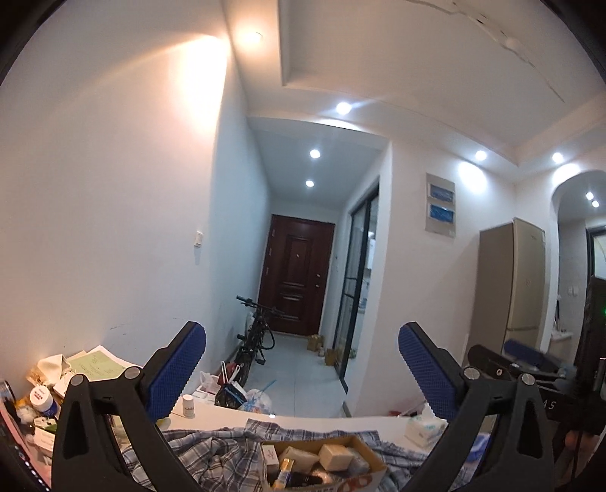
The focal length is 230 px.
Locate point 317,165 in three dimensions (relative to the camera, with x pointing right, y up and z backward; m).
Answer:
(0.182, 1.087, -2.673)

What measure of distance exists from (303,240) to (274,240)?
0.548m

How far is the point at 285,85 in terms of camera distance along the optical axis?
139.5 centimetres

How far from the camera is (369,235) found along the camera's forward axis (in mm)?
2625

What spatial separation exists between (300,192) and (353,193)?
0.937 m

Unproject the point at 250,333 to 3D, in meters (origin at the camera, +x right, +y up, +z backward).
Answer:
(-0.512, -0.759, -2.134)

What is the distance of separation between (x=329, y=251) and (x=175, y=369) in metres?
4.329

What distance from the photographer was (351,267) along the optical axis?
10.003 ft

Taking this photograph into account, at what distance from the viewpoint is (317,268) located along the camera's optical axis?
4340 mm

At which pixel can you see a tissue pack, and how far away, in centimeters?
[424, 428], 43.3 centimeters

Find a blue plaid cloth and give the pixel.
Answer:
[212, 450]

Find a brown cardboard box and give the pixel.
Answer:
(373, 460)

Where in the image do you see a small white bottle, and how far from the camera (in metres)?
(188, 406), 0.464 metres

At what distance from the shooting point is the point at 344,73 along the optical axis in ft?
4.206

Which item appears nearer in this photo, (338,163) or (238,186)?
(238,186)

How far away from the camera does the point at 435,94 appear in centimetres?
121.3

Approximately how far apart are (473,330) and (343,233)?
249.8 centimetres

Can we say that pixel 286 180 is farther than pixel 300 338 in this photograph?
No

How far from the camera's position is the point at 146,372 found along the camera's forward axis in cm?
6.5

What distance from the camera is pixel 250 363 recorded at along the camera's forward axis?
1990 millimetres
